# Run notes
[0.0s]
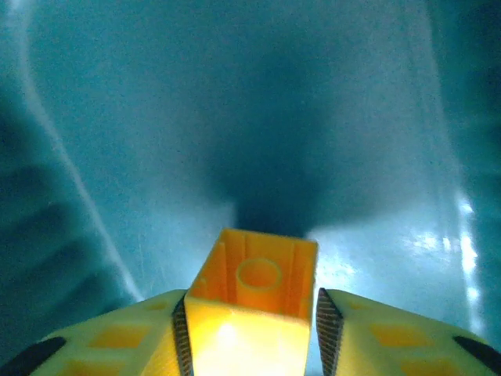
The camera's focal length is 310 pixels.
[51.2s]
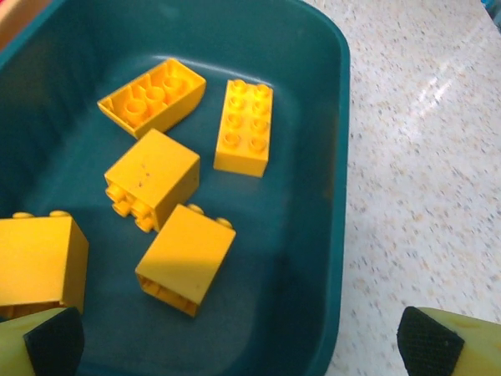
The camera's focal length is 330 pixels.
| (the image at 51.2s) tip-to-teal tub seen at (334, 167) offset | 0.043m right, 0.022m up, 0.070m forward |
